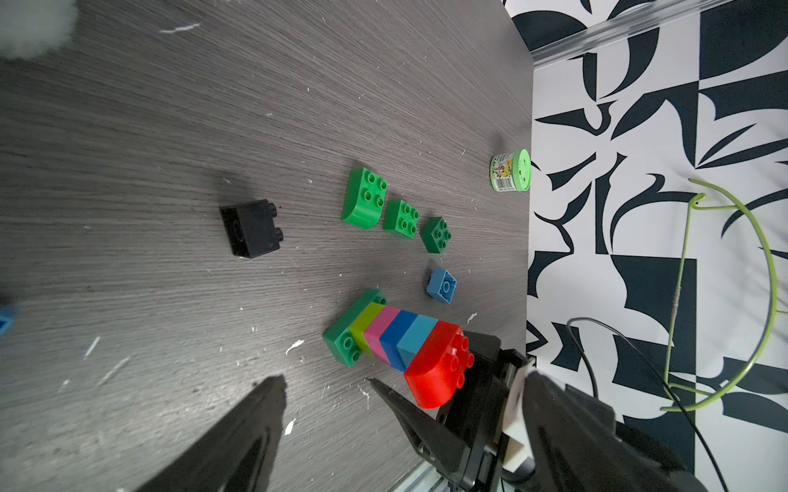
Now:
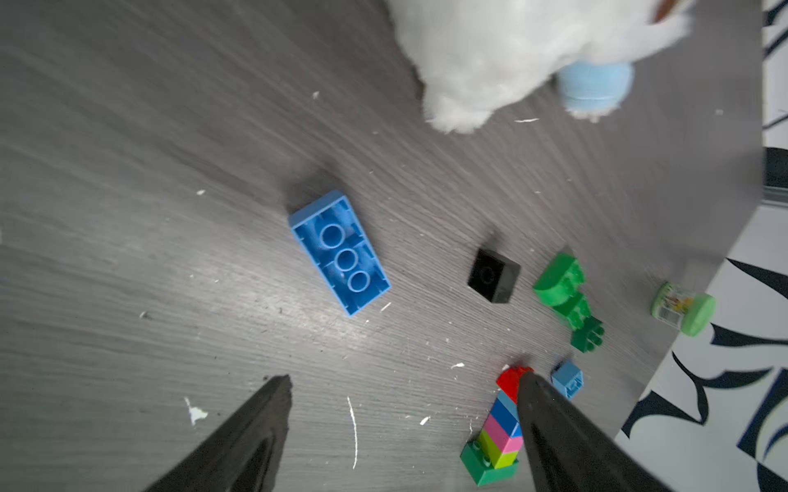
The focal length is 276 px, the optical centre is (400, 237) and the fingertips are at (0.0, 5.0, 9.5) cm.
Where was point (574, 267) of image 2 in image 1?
[366, 177]
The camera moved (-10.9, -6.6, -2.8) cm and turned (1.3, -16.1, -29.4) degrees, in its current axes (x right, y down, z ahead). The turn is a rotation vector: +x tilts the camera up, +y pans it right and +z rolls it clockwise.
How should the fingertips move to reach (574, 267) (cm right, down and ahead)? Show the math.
Same point in image 1: (366, 177)
Lens distortion: small
Corrected for the turn = (366, 177) rotated by (-1.3, 16.1, 29.4) degrees = (474, 193)
Parallax in x = 474 − 574 = -100 px
Pixels from centre = 474 − 400 = 74 px
Depth = (focal length × move right − pixels from centre × move ahead) ÷ parallax = (276 × (-10.9) − 74 × (-2.8)) ÷ (-100) = (-3008.4 − (-207.2)) ÷ (-100) = -2801.2 ÷ (-100) = 28.0 cm
Right of the camera ≈ 17.6 cm
Down from the camera ≈ 2.9 cm
From the fingertips = (right, down, depth) − fingertips = (17.6, 2.9, 28.0) − (0.0, 5.0, 9.5) = (17.6, -2.1, 18.5) cm
Would the fingertips close on that exact spot? no
